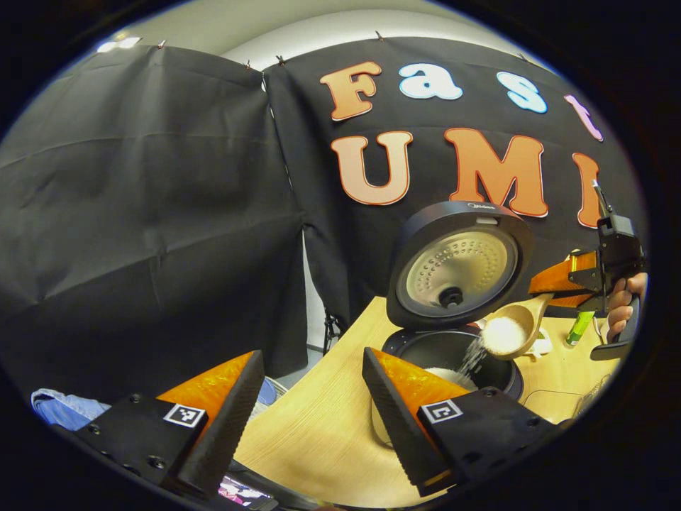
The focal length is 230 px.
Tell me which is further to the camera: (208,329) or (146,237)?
(208,329)

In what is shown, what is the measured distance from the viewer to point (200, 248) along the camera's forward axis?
53.2 centimetres

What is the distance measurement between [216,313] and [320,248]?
0.599 metres

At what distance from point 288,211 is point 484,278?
0.815 m

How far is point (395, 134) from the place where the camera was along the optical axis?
2.262 feet

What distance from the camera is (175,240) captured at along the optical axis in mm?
460

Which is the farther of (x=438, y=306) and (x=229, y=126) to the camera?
(x=229, y=126)

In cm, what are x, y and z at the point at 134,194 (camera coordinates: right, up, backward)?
(-47.0, 17.2, -34.4)

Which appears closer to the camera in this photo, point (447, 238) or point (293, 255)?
point (447, 238)

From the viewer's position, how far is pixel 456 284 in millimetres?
337

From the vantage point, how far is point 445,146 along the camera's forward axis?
24.24 inches

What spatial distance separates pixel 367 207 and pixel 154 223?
0.732 metres

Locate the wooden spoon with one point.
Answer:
(508, 331)

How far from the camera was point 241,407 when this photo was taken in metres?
0.080

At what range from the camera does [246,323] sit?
74.6 cm

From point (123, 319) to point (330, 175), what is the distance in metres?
0.951

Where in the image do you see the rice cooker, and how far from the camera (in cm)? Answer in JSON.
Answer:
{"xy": [453, 355], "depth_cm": 36.1}

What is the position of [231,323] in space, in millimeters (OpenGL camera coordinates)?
(-363, -267, -671)

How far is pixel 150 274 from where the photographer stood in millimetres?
385
